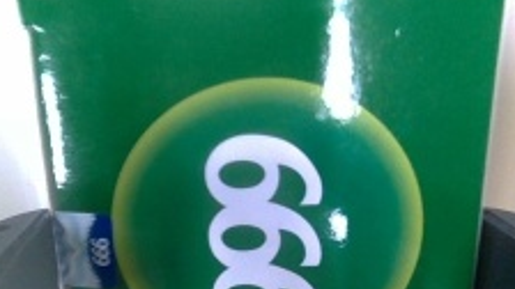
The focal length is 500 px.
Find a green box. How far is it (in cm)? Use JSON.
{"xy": [267, 106], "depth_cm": 7.1}
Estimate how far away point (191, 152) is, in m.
0.074
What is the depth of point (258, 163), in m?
0.074
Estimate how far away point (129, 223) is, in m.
0.079
